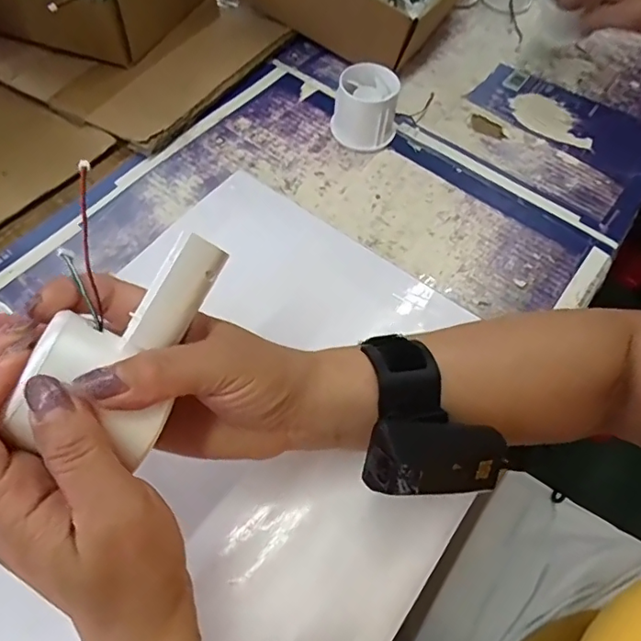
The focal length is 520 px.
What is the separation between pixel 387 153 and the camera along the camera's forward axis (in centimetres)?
46.8

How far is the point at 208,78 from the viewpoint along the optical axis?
19.54 inches

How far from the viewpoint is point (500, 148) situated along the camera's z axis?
1.569ft

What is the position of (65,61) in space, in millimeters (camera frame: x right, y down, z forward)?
(-244, -248, 500)

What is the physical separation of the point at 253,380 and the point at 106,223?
0.255 metres

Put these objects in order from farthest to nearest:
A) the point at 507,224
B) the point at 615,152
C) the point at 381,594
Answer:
the point at 615,152
the point at 507,224
the point at 381,594

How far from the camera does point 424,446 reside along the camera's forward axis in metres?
0.247

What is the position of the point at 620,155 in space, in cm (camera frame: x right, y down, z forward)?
(28.1, -15.5, 48.9)

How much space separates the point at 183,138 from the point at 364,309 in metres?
0.228

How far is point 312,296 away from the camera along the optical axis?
0.380m

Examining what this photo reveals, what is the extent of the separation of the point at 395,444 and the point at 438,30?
20.29 inches

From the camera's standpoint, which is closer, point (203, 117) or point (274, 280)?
point (274, 280)

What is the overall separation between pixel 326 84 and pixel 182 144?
0.157 meters

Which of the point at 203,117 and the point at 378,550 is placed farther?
the point at 203,117

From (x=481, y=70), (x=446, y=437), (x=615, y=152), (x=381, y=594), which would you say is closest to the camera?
(x=446, y=437)

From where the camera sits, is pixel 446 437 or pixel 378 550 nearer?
pixel 446 437

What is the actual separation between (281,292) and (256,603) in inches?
7.85

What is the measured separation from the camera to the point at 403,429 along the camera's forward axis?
0.816ft

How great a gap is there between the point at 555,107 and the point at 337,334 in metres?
0.342

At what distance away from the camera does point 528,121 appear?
50.0 centimetres

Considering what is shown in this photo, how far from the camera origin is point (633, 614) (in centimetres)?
23.0

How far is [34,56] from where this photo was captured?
50.4cm

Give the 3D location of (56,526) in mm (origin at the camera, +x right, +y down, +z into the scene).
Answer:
(-94, 73, 185)
